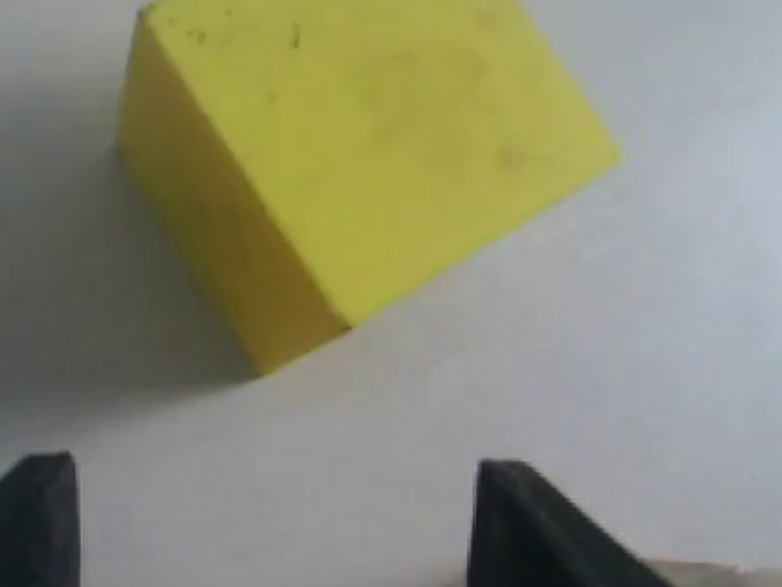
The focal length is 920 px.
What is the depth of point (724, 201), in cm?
23.3
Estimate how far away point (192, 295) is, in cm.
19.3
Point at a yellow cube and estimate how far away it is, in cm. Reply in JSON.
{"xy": [347, 111], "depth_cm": 14.8}
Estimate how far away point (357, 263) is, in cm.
14.1
